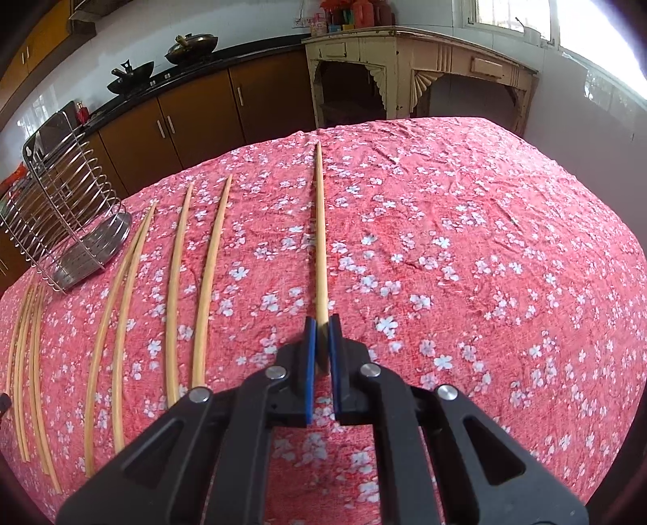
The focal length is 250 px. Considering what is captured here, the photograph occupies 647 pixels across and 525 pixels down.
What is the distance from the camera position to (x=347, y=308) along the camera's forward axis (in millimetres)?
134

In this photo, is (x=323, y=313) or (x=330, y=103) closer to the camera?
(x=323, y=313)

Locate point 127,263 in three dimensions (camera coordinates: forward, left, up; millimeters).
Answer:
(171, 173, 1)

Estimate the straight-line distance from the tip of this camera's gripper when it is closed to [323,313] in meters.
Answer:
0.01

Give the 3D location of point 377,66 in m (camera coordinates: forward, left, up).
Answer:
(0.502, -0.148, 0.533)

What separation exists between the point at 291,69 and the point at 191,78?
0.49 metres

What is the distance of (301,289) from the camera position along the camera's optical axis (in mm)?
145

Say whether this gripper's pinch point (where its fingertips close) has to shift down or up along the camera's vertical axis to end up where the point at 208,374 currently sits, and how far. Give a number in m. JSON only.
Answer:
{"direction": "down", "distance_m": 0.023}

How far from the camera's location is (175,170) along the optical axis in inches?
43.08

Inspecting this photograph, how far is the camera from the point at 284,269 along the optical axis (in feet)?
0.51

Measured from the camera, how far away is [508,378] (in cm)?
9.4

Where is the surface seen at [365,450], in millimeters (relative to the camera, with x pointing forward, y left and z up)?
(86, -19, -82)

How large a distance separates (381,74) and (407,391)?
0.72m

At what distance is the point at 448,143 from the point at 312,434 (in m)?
0.35

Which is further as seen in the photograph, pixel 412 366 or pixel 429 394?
pixel 412 366

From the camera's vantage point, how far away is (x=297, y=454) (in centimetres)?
8.7

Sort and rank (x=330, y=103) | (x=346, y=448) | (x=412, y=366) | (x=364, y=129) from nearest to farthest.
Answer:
(x=346, y=448) → (x=412, y=366) → (x=364, y=129) → (x=330, y=103)

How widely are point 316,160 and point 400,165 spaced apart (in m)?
0.09

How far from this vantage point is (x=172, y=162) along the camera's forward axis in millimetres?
1059

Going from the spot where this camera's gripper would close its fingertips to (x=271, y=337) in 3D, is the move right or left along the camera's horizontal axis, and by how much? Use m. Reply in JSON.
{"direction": "left", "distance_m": 0.029}

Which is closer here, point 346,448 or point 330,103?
point 346,448

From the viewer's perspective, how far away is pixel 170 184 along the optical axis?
0.832 feet

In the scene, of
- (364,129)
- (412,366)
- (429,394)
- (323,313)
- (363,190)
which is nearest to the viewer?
(429,394)

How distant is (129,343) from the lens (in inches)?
4.92

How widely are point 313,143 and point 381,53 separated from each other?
1.538ft

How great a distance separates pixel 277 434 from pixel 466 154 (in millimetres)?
335

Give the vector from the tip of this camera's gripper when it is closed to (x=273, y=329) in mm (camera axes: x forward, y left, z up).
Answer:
(0, 27, 1)
